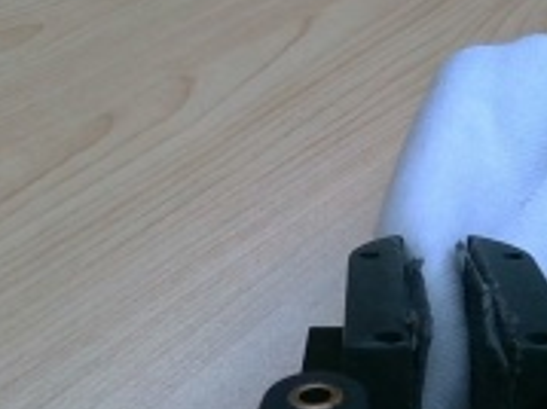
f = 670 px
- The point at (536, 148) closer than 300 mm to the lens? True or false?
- True
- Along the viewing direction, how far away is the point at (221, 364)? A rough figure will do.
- The depth is 173 mm.
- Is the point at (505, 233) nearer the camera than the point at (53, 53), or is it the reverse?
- The point at (505, 233) is nearer.
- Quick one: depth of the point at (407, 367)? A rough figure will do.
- Approximately 74 mm.
